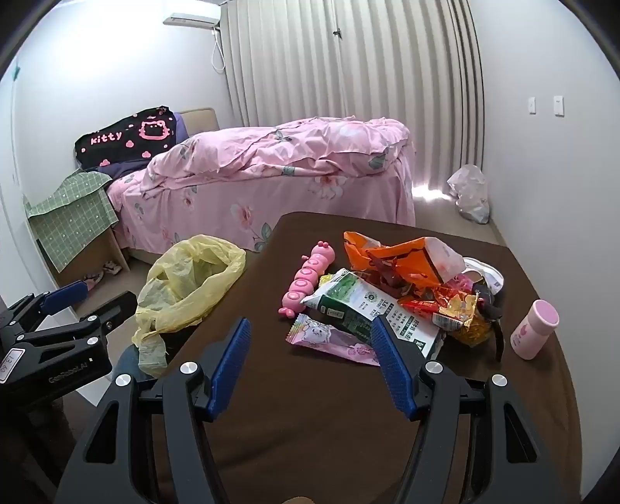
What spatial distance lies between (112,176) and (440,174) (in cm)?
279.0

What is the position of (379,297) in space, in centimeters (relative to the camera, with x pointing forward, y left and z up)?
(26.7, -7.9, -4.3)

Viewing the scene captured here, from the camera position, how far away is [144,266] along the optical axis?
1.435m

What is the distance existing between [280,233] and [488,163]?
6.581 ft

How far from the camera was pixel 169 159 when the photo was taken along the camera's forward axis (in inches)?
32.14

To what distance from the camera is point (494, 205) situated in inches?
54.25

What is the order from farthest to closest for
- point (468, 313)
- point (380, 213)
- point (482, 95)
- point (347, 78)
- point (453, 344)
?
point (347, 78) > point (482, 95) > point (380, 213) > point (453, 344) > point (468, 313)

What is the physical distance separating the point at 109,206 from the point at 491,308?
71.77 inches

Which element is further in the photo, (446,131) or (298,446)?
(446,131)

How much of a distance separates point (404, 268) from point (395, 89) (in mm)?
2231

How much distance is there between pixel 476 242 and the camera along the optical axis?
1.469ft

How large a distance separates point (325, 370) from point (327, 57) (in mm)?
2574

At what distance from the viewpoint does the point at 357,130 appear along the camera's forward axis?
518 mm

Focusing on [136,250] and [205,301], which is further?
[136,250]

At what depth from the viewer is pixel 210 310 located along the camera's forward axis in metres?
0.304

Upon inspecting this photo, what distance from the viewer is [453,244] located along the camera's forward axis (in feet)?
1.435

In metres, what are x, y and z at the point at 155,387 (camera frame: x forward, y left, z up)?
(0.064, 0.056, -0.046)

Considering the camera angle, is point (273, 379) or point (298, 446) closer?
point (298, 446)

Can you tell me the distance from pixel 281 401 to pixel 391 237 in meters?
0.370

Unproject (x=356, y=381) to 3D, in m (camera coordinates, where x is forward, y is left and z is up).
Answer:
(0.218, -0.046, -0.123)

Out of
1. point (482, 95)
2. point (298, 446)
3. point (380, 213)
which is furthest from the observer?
point (482, 95)

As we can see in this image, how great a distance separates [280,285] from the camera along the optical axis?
34.3 centimetres

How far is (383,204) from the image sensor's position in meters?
0.583
